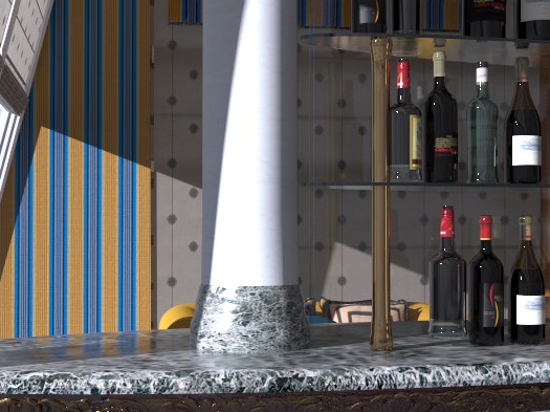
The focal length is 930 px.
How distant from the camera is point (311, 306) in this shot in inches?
69.0

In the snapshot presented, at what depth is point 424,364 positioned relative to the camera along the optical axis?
150cm

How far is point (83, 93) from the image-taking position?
6927mm

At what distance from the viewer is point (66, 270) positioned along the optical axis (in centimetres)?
686

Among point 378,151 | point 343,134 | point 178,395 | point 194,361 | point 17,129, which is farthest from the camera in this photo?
point 17,129

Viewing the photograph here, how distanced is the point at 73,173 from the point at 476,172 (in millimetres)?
5490

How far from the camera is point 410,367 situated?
148 centimetres

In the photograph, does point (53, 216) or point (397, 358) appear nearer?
point (397, 358)

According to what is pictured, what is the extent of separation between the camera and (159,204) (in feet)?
23.1

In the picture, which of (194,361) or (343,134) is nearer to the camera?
(194,361)

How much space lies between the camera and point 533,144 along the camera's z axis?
175 centimetres

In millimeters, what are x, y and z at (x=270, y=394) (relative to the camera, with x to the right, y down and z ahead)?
(-7, 289, 1420)

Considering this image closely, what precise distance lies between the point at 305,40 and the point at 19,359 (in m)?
0.74

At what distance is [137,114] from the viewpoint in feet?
22.9

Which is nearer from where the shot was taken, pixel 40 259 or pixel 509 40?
pixel 509 40

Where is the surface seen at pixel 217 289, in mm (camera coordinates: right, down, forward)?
(-104, 151, 1667)

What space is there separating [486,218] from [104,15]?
5657mm

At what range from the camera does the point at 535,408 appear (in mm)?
1549

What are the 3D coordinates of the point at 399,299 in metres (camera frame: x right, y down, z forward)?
(0.24, 0.18, 1.82)

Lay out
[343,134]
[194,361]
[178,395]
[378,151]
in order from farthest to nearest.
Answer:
[343,134]
[378,151]
[194,361]
[178,395]

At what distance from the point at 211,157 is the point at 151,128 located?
5510mm

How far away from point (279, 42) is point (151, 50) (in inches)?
221

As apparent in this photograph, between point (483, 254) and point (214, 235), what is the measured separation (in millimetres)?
511
